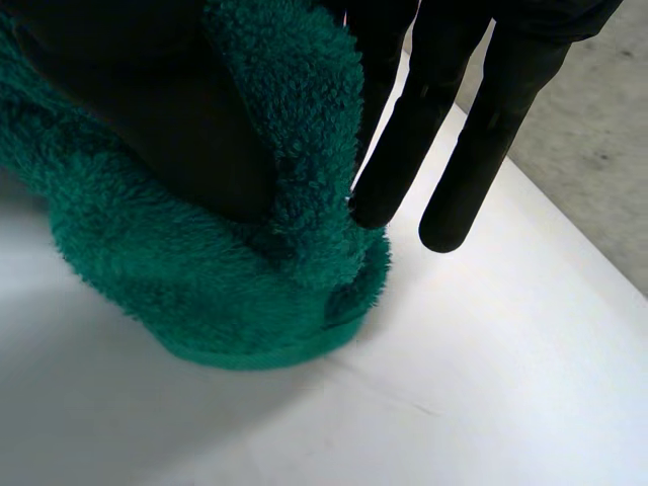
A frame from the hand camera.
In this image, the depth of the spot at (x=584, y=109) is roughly 49.1 centimetres.
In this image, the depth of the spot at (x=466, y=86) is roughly 57.6 centimetres.
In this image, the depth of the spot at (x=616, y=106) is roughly 47.1 centimetres.
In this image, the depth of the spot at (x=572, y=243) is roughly 43.8 centimetres.
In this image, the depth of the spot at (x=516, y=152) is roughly 54.7 centimetres.
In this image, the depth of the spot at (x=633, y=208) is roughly 47.6 centimetres.
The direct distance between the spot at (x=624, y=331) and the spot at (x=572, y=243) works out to 12.9 centimetres.
